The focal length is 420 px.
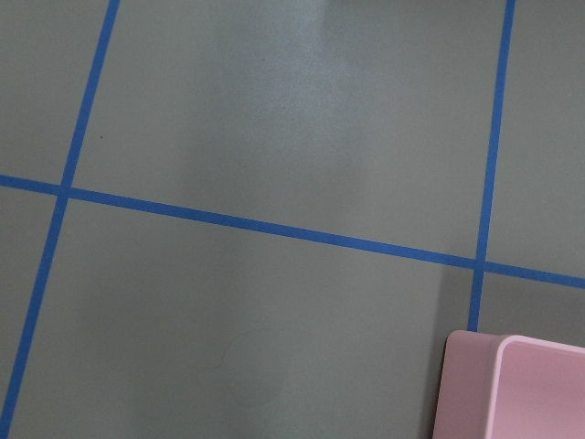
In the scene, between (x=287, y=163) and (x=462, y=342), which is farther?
(x=287, y=163)

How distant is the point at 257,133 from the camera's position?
41.1 centimetres

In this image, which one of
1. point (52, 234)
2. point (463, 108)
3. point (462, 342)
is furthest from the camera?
point (463, 108)

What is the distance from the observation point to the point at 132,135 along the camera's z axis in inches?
15.81

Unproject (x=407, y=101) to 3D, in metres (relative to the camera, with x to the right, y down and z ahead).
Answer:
(0.115, -0.118, 0.426)

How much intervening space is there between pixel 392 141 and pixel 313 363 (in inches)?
8.95

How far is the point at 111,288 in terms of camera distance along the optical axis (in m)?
0.384

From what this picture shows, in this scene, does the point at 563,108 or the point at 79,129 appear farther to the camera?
the point at 563,108

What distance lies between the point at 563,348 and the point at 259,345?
24.2 centimetres

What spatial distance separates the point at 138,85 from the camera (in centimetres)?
40.8

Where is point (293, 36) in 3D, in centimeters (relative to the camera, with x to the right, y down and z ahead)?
(0.0, -18.3, 42.5)

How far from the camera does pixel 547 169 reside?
429 millimetres

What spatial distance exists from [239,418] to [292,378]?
59 mm

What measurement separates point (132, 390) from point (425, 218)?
1.034ft

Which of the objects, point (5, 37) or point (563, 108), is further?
point (563, 108)

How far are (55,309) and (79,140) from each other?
15.7cm

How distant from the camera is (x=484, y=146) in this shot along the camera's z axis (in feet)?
1.401

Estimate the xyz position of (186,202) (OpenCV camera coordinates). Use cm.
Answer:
(-10.1, -1.5, 39.8)

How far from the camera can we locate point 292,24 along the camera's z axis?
42.7 cm

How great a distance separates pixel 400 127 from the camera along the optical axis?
422 millimetres

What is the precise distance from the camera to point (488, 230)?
1.368 ft

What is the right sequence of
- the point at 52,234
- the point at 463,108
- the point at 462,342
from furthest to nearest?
the point at 463,108
the point at 52,234
the point at 462,342

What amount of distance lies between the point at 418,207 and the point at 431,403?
0.185m
